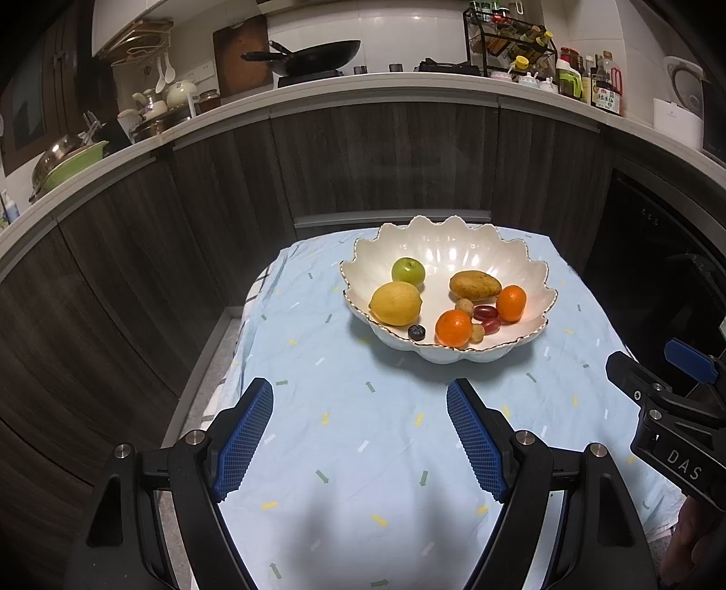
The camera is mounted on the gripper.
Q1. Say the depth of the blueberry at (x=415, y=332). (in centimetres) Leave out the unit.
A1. 33.1

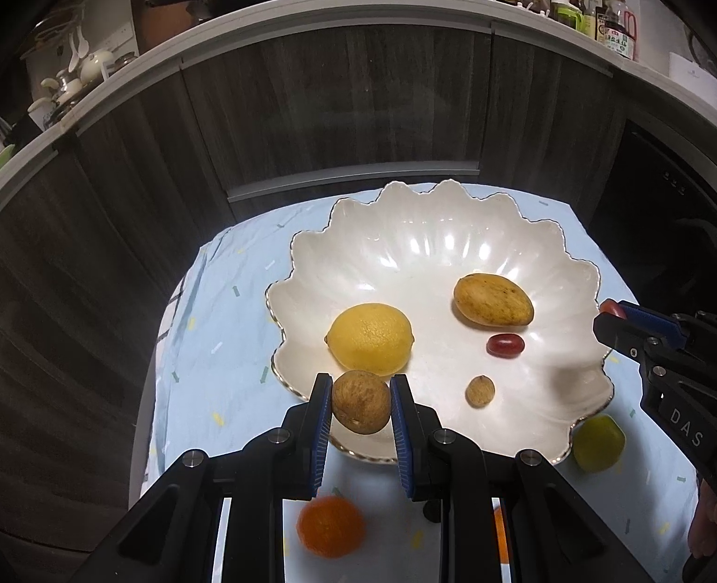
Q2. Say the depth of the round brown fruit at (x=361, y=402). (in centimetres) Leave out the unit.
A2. 10.7

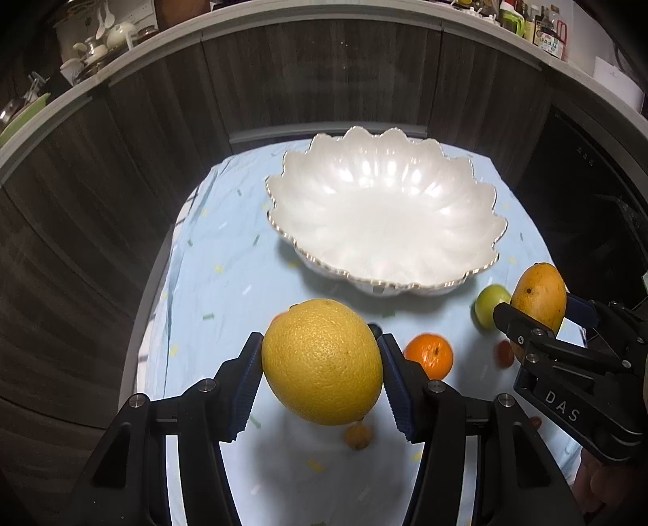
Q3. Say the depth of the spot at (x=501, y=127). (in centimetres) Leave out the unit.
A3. 51.7

